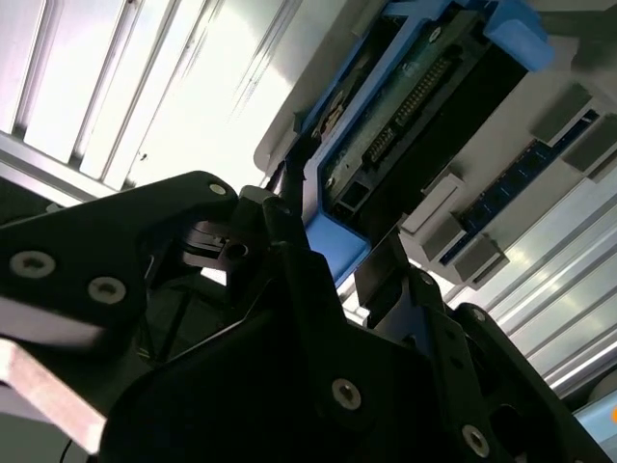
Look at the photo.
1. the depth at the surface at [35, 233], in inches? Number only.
2.6
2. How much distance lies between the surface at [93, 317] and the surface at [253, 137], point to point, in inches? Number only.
8.9
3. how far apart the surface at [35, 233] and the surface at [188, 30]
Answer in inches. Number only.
8.4
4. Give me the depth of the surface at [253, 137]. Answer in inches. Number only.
10.6
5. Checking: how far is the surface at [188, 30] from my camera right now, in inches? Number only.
9.3
